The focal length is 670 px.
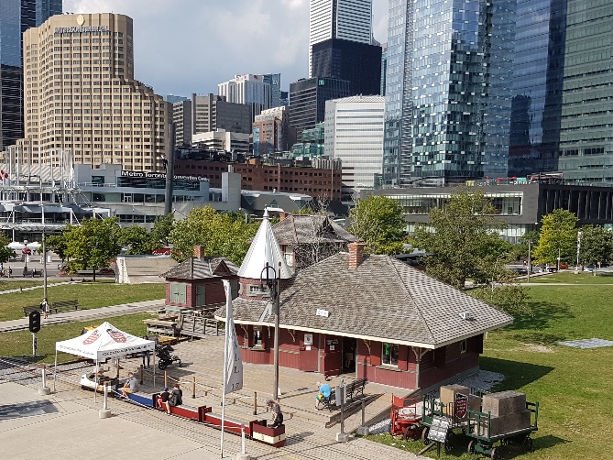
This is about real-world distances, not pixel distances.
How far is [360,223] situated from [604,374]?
35951mm

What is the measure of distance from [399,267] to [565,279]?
43.3 metres

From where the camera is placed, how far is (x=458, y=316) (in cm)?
2942

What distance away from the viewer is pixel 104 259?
226 ft

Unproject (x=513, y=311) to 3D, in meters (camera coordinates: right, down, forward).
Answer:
(14.97, 5.88, 47.85)

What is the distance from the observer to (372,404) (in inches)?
1019

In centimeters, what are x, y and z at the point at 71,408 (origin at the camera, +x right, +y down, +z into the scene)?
(-920, 698, 2593)

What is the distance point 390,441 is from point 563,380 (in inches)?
490

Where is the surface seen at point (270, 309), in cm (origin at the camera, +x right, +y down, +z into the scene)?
(-168, 376, 3142)

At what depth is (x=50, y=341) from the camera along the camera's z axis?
3896 cm

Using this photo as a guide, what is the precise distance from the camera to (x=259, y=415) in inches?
973

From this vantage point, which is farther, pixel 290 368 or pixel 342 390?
pixel 290 368

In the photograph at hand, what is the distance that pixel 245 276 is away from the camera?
993 inches

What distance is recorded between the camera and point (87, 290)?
59.5 metres

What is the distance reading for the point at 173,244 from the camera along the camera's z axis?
7895cm

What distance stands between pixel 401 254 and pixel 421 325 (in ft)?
122

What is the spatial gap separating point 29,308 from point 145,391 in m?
22.7

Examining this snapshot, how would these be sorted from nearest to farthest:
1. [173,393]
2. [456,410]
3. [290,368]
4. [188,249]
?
1. [456,410]
2. [173,393]
3. [290,368]
4. [188,249]

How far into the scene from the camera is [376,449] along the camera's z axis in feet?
70.6

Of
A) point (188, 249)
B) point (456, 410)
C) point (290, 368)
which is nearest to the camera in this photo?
point (456, 410)

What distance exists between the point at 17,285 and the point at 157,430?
1833 inches

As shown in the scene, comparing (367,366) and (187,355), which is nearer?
(367,366)
